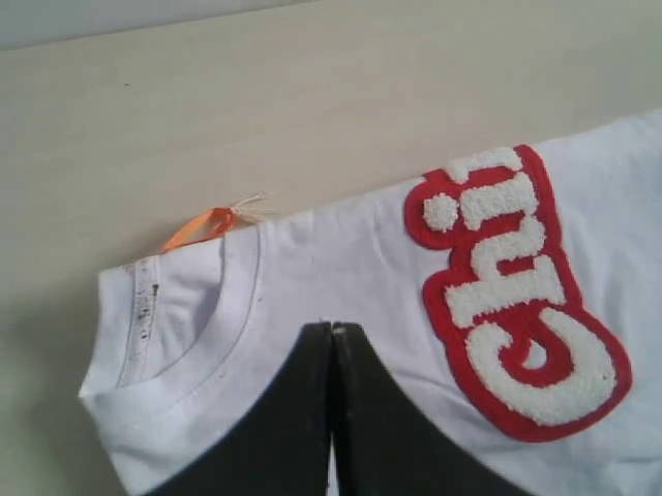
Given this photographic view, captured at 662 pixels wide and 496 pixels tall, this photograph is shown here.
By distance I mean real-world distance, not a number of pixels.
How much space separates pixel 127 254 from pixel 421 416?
0.245m

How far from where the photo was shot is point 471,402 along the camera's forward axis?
0.261m

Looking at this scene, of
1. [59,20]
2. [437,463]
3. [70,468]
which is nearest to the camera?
[437,463]

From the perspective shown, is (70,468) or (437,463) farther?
(70,468)

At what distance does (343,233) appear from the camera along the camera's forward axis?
29.3cm

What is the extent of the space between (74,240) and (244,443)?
25.6 centimetres

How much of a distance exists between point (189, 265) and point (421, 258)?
0.125 metres

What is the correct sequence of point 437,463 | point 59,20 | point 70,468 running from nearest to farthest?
point 437,463
point 70,468
point 59,20

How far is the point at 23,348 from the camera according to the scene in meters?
0.262

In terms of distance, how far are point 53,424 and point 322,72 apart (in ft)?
0.860

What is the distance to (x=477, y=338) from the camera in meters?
0.269

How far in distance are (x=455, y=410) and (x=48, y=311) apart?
0.220m

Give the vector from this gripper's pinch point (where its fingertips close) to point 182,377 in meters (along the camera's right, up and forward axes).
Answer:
(-0.074, -0.044, 0.134)

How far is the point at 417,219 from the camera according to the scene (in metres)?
0.281

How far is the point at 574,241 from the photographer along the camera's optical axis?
0.957 feet

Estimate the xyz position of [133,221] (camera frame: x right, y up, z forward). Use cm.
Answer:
(-11.3, 0.2, 29.7)

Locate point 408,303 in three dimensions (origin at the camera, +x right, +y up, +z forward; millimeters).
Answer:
(44, -43, 283)

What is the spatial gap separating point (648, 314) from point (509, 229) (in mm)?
84

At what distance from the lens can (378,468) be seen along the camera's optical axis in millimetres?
64

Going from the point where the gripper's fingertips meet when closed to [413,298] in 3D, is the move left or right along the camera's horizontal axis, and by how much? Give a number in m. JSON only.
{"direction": "right", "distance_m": 0.045}

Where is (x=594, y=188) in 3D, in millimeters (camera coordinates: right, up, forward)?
(159, 22, 309)

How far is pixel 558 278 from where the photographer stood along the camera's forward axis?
0.928ft

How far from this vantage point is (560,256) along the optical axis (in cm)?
28.8

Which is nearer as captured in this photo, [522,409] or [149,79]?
[522,409]

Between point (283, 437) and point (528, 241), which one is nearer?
point (283, 437)

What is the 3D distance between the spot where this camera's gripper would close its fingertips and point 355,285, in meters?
0.167

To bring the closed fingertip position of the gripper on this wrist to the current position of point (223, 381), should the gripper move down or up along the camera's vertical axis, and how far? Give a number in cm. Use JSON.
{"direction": "down", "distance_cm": 4.8}
